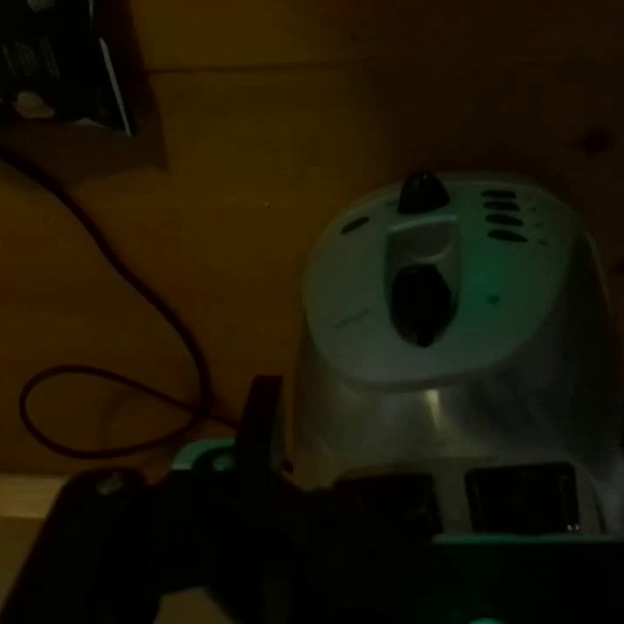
> I'm trying to tell which is farther from the camera, the toaster or the black dial.
The black dial.
> What is the depth value of the black lever? Give it in cm. A rough figure will do.
Approximately 22 centimetres.
> What's the black lever's width? Give it in cm. A rough figure will do.
Approximately 2 centimetres.
